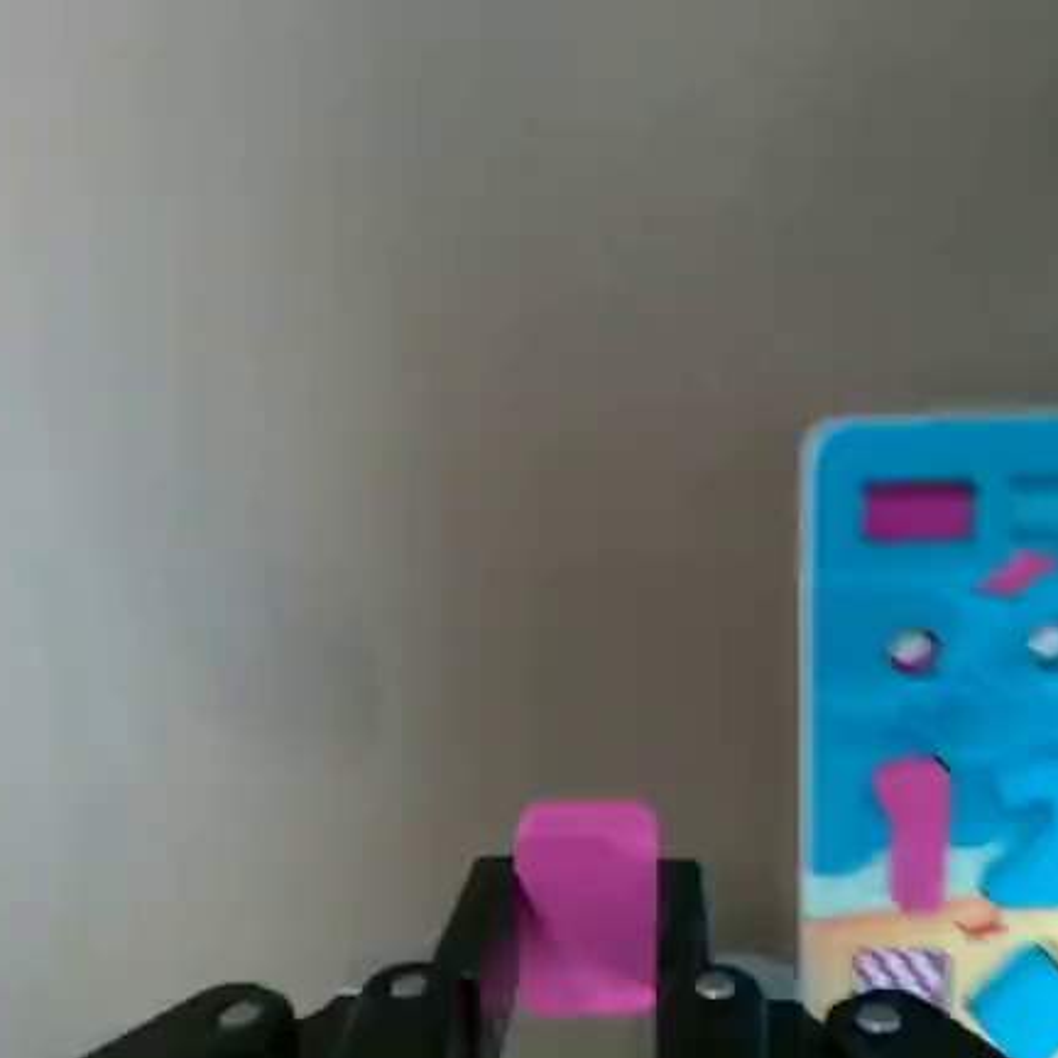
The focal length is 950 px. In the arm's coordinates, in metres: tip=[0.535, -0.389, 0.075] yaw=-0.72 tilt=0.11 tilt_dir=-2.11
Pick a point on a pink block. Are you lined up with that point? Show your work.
Pink block: at (584, 858)
Where the gripper would land: (590, 909)
Error right in the image ≈ -0.001 m
Error up in the image ≈ 0.013 m
Image right, in the arm's axes = (cos(yaw), sin(yaw)) = (cos(-0.72), sin(-0.72)) = (0.752, -0.659)
Image up, in the arm's axes = (-sin(yaw), cos(yaw)) = (0.659, 0.752)
Move = error right × image right + error up × image up = -0.001 × (0.752, -0.659) + 0.013 × (0.659, 0.752) = (0.008, 0.010) m
Goal = tip + move = (0.535, -0.389) + (0.008, 0.010) = (0.543, -0.379) m
Distance to move = √(0.008² + 0.010²) = 0.013 m
Lined up (within 0.02 m)? 0.013 < 0.02, so yes
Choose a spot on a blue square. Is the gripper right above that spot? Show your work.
Blue square: at (1032, 1010)
Where the gripper would land: (590, 909)
Error right in the image ≈ 0.109 m
Error up in the image ≈ -0.074 m
Image right, in the arm's axes = (cos(yaw), sin(yaw)) = (cos(-0.72), sin(-0.72)) = (0.752, -0.659)
Image up, in the arm's axes = (-sin(yaw), cos(yaw)) = (0.659, 0.752)
Move = error right × image right + error up × image up = 0.109 × (0.752, -0.659) + (-0.074) × (0.659, 0.752) = (0.033, -0.127) m
Goal = tip + move = (0.535, -0.389) + (0.033, -0.127) = (0.568, -0.516) m
Distance to move = √(0.033² + (-0.127)²) = 0.131 m
Lined up (within 0.02 m)? 0.131 ≥ 0.02, so no
